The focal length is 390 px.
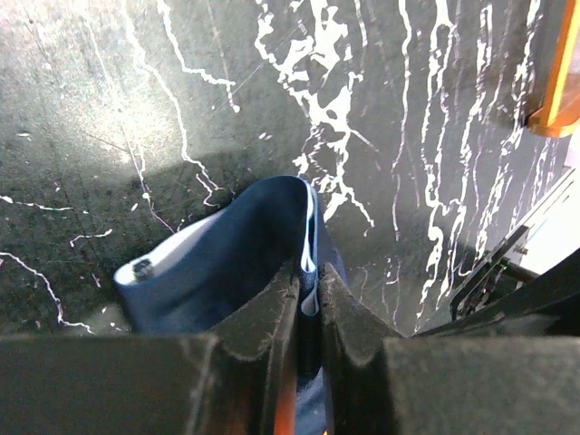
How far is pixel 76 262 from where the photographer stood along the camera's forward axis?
0.440 feet

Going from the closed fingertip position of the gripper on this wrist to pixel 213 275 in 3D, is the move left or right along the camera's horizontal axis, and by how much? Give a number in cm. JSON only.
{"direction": "left", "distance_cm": 3.9}

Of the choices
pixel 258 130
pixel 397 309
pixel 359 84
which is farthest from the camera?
pixel 397 309

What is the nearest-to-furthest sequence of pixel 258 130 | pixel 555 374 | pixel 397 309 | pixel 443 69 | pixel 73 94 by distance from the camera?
pixel 555 374 → pixel 73 94 → pixel 258 130 → pixel 443 69 → pixel 397 309

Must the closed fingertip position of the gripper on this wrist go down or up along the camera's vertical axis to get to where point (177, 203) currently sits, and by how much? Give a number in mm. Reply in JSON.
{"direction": "up", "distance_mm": 24}

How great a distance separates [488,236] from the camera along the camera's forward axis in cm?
42.8

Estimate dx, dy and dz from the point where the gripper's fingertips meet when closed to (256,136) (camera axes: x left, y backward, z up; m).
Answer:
(0.021, -0.017, 0.053)

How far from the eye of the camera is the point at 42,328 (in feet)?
0.44

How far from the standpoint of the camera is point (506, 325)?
18.1 cm

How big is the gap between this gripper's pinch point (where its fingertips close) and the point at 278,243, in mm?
34

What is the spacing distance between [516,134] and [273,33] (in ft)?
1.07

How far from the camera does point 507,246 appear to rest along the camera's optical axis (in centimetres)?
48.5

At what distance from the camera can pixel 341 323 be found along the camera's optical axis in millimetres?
84

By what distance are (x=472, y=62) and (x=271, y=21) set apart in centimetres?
18.4

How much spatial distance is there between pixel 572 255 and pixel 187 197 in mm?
173

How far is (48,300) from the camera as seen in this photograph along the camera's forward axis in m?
0.13

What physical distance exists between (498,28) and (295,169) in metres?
0.21

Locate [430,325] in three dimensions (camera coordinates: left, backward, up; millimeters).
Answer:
(-146, -395, -112)

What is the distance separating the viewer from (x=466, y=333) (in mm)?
189

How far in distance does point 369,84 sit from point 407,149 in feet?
0.21

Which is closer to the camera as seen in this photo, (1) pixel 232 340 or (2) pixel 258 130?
(1) pixel 232 340

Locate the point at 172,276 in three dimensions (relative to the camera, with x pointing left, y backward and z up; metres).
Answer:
(0.046, -0.156, -0.023)

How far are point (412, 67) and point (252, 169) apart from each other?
0.401 feet

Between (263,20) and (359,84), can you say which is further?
(359,84)

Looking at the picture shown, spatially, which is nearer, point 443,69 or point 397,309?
point 443,69

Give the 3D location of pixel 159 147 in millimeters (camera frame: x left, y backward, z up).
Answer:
(45, -140, 24)

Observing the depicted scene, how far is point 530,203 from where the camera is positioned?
504 mm
